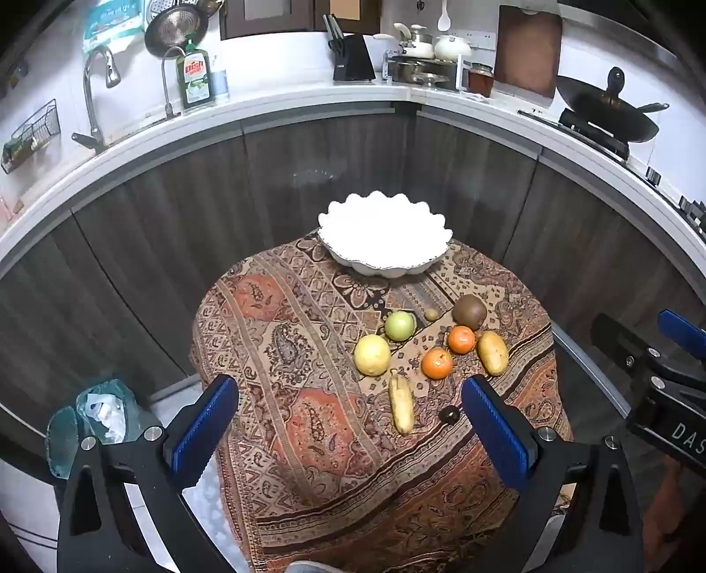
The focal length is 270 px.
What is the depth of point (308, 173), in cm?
59.6
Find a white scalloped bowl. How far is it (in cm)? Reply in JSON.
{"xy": [358, 233], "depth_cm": 61.3}
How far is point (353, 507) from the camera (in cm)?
25.7
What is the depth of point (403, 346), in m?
0.436
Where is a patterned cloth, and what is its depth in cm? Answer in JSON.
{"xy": [320, 478], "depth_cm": 28.3}
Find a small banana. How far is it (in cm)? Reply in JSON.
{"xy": [400, 392], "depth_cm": 35.5}
